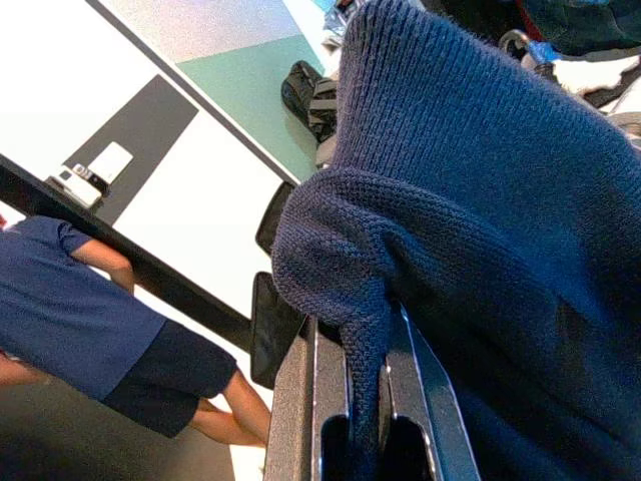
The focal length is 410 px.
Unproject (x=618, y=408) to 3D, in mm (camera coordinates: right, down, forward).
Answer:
(72, 41, 99)

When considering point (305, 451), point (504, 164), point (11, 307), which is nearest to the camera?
point (305, 451)

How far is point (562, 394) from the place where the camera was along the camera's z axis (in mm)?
96

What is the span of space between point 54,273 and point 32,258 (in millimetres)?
60

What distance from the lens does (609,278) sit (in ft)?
0.32

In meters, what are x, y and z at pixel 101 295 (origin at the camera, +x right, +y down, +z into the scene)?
(-0.591, 0.147, 1.071)

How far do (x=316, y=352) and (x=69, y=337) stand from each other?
45.18 inches

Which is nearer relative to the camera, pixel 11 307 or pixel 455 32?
pixel 455 32

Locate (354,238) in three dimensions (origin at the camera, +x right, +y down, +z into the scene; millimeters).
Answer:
(6, 0, 75)

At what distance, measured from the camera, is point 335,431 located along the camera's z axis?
63 millimetres

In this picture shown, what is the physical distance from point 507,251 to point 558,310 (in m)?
0.02

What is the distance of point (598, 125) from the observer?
0.09 metres

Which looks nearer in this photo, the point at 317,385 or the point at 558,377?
the point at 317,385

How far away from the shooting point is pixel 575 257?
97 mm

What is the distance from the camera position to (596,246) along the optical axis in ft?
0.32

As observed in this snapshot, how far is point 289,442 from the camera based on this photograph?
0.200 feet

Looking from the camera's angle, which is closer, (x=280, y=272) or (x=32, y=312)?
(x=280, y=272)

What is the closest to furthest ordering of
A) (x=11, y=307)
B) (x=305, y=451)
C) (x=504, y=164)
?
(x=305, y=451), (x=504, y=164), (x=11, y=307)

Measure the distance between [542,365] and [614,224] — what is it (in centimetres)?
3.7

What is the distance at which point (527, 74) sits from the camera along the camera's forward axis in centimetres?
7.9

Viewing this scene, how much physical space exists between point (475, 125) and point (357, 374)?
54 mm

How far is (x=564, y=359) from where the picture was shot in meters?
0.09
